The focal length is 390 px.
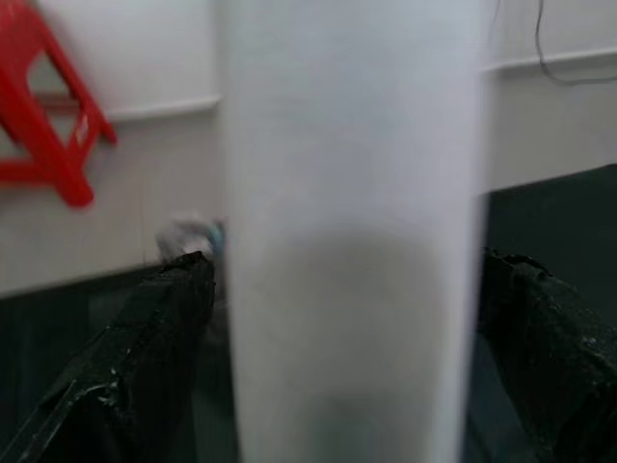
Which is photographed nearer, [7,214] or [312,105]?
[312,105]

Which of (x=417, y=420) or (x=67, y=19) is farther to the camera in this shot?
(x=67, y=19)

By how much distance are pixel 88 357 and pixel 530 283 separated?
3.14 inches

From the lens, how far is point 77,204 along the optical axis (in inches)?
34.20

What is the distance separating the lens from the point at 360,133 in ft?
0.218

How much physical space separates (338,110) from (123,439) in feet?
0.207

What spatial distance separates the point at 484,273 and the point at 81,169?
923 millimetres

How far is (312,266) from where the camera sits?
0.069 m

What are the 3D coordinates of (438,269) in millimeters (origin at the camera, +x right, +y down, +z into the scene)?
(26, 9, 79)

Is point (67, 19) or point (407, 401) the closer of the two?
point (407, 401)

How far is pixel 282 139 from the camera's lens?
2.71 inches

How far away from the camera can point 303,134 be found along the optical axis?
67 mm

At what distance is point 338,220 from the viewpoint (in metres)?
0.068

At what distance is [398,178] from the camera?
69 mm

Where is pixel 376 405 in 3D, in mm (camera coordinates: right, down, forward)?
(13, 34, 73)

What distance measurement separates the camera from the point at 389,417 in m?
0.074

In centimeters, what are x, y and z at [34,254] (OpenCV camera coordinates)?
(-59.0, 5.9, 83.2)

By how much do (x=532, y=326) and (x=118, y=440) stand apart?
0.243ft

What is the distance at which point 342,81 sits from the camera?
0.217ft

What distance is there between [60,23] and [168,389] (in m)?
1.035

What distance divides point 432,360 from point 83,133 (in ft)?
3.135
